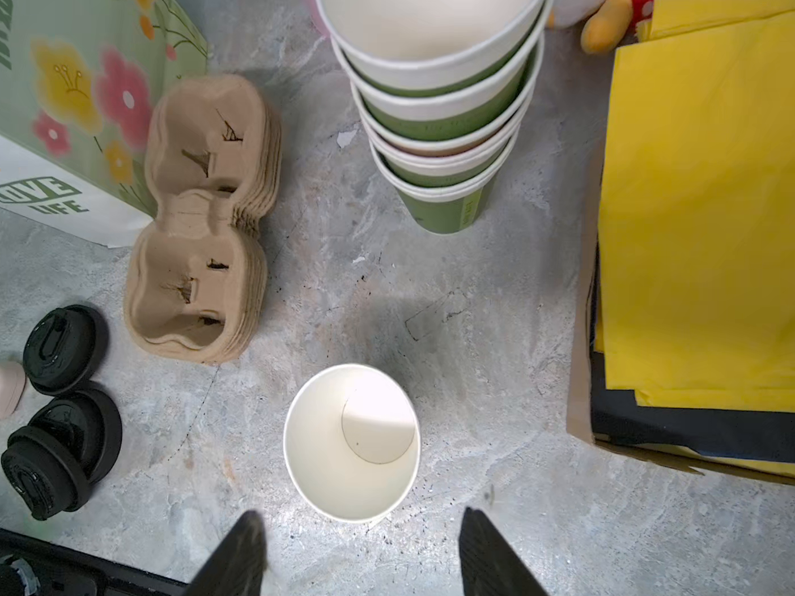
- If the lid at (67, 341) were moved slightly rightward in the frame, would it get farther from the plush toy in the image?
- No.
- With a barrier placed midway between the plush toy and the lid, which side of it in the image, left or right, would the arm reach to grab the lid?
- Left.
